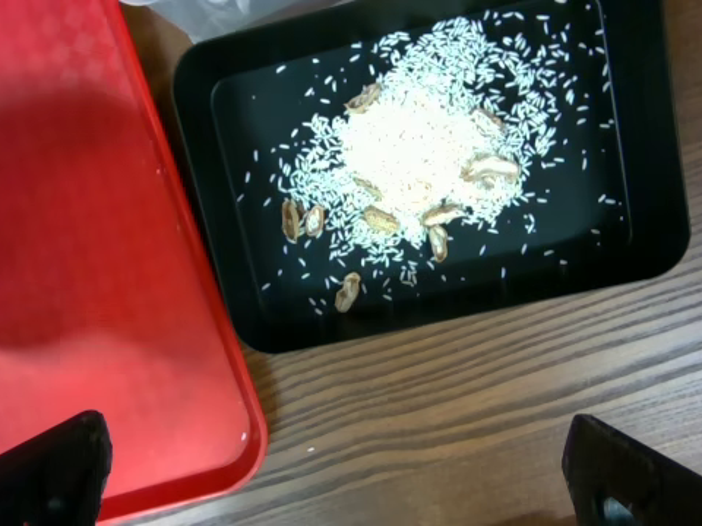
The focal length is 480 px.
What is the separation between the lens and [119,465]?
0.343 m

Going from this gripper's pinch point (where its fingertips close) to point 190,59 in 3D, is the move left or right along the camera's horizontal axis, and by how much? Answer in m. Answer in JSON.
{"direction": "left", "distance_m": 0.088}

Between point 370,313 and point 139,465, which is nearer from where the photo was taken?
point 370,313

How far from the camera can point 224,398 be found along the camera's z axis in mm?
333

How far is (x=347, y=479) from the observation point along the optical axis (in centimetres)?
34.0

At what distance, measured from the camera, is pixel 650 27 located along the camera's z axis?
26.1 centimetres

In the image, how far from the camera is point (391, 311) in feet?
1.034

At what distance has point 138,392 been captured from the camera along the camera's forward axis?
33.4 centimetres

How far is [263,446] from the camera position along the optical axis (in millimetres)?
325

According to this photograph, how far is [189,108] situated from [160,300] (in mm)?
131

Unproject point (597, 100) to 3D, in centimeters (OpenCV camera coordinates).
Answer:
(15.2, -10.1, 29.6)

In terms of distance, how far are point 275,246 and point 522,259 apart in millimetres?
162

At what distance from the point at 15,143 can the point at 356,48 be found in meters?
0.237

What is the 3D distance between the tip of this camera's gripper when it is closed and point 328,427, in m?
0.254

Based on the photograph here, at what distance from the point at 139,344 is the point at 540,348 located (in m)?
0.276

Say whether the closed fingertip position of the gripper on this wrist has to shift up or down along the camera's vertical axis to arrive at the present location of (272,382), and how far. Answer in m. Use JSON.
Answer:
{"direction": "down", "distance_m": 0.049}

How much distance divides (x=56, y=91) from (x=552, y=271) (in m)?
0.347

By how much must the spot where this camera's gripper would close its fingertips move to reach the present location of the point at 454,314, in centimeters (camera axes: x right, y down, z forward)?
(6.6, -0.3, 19.8)

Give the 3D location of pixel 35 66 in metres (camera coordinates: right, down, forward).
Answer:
(-0.208, -0.130, 0.303)

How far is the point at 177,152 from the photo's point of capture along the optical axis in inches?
12.18

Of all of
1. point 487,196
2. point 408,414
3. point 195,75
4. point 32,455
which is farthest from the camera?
point 408,414

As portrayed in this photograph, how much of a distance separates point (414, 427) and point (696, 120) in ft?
0.875

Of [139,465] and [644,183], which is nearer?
[644,183]

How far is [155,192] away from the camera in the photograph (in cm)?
31.3

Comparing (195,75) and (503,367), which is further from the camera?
(503,367)

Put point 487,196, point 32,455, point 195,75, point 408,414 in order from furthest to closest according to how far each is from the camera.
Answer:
point 408,414 → point 487,196 → point 195,75 → point 32,455

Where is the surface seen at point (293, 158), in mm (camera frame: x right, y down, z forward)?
(-38, -68, 306)
